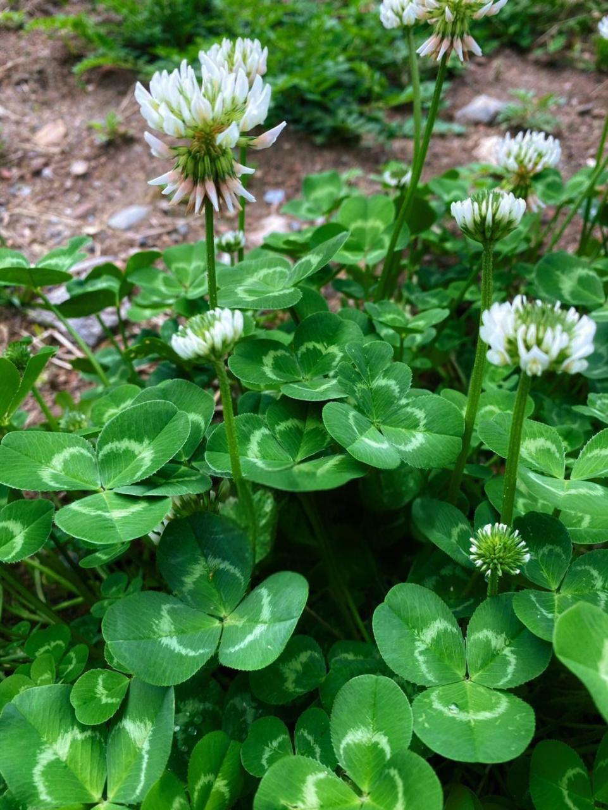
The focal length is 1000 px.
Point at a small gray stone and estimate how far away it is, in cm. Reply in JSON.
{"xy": [480, 110], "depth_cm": 38.4}
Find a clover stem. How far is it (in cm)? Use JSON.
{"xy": [474, 373], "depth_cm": 16.7}
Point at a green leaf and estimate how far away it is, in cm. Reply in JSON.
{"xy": [283, 450], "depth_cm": 17.3}
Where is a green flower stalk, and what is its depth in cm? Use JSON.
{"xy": [484, 231], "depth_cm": 16.6}
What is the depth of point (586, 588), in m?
0.159
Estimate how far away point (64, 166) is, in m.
0.371
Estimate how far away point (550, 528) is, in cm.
16.3
